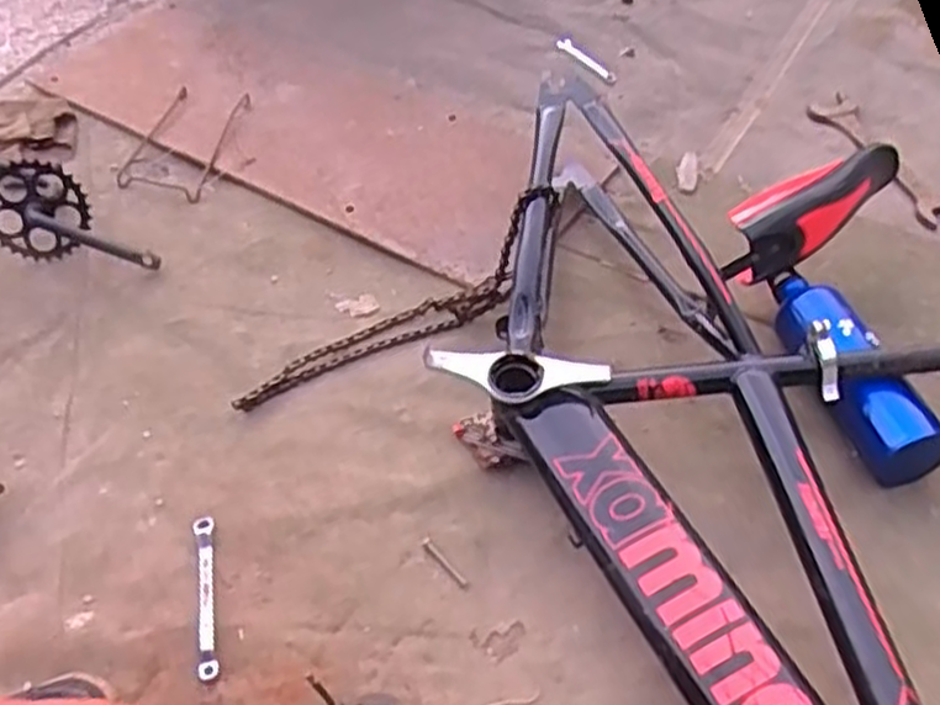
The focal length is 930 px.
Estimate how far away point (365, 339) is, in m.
0.89
